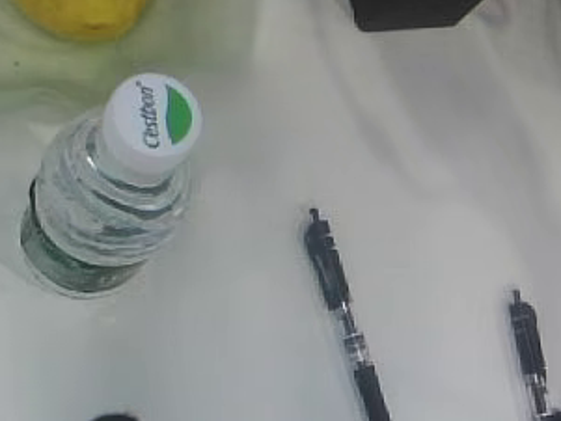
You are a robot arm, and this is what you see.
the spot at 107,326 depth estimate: 465 millimetres.
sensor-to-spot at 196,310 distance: 484 millimetres.
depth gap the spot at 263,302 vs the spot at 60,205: 135 millimetres.
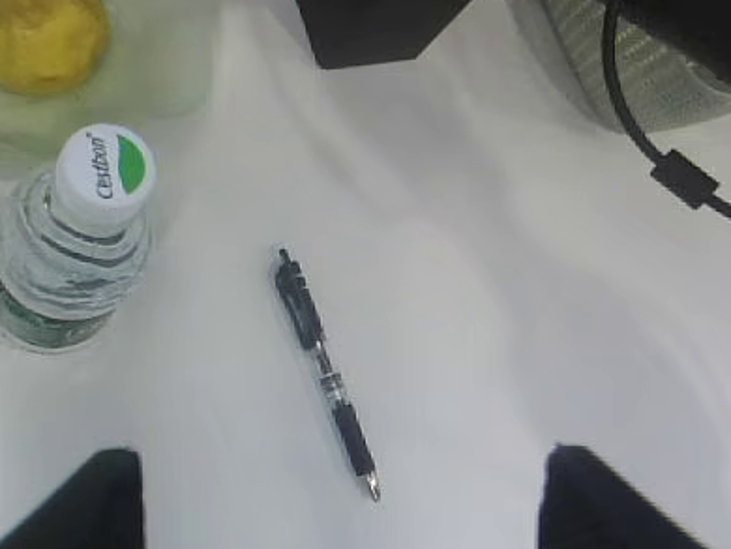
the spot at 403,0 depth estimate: 508 millimetres.
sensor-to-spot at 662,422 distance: 603 millimetres.
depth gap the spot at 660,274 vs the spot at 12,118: 165 millimetres.
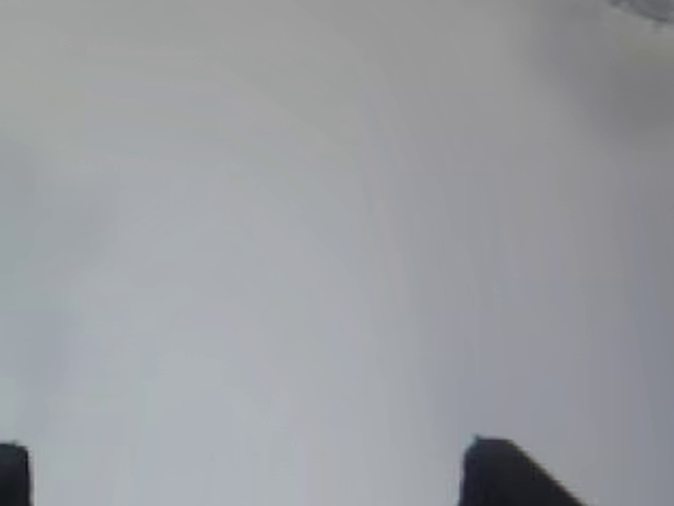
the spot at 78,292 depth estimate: 373 millimetres.
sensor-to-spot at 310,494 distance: 358 millimetres.
